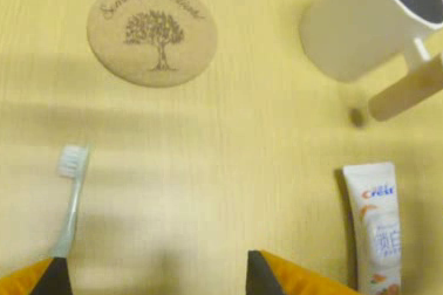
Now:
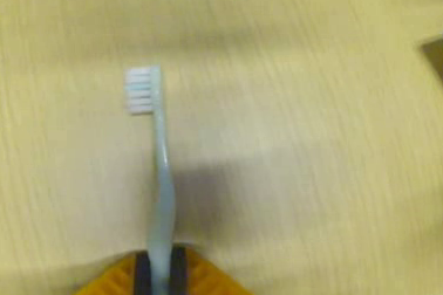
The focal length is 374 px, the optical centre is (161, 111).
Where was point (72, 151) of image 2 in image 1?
[28, 197]
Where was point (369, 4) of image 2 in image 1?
[279, 139]
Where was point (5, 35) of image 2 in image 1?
[4, 97]
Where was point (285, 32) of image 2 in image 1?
[205, 149]
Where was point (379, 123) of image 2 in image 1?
[253, 228]
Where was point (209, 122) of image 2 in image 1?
[129, 201]
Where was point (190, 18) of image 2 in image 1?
[140, 123]
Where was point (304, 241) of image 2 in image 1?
out of view
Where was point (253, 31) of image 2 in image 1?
[182, 143]
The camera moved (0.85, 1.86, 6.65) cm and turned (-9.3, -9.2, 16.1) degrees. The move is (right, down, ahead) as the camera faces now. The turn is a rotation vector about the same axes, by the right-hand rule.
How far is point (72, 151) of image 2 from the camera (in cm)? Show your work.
Match in image 1: (28, 197)
Lens distortion: too large to triangulate
Estimated depth ≈ 15.9 cm
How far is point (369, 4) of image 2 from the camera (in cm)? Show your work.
Match in image 1: (279, 139)
Lens distortion: too large to triangulate
Estimated depth ≈ 17.4 cm
